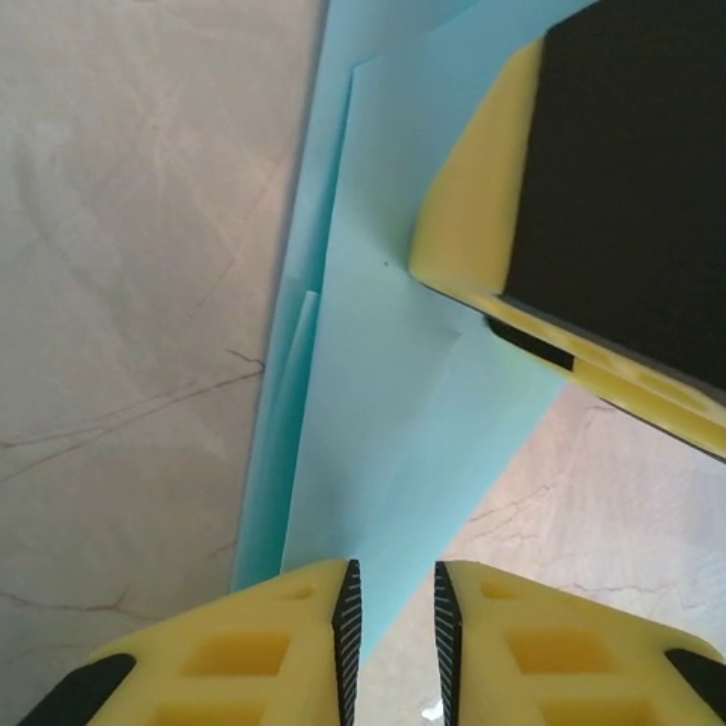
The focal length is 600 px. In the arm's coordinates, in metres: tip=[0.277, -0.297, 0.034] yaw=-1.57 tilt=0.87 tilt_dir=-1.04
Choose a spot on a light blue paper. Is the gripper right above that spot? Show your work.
Light blue paper: at (422, 404)
Going straight down, the gripper lands at: (325, 559)
Error right in the picture ~ 0.024 m
Error up in the picture ~ 0.026 m
Picture right, in the arm's axes = (cos(yaw), sin(yaw)) = (cos(-1.57), sin(-1.57)) = (0.001, -1.000)
Picture up, in the arm's axes = (-sin(yaw), cos(yaw)) = (1.000, 0.001)
Move = error right * picture right + error up * picture up = 0.024 * (0.001, -1.000) + 0.026 * (1.000, 0.001) = (0.026, -0.024) m
New position = tip + move = (0.277, -0.297) + (0.026, -0.024) = (0.303, -0.321) m
Length of the move = sqrt(0.026**2 + (-0.024)**2) = 0.035 m
Lined up (within 0.02 m)? 0.035 >= 0.02, so no
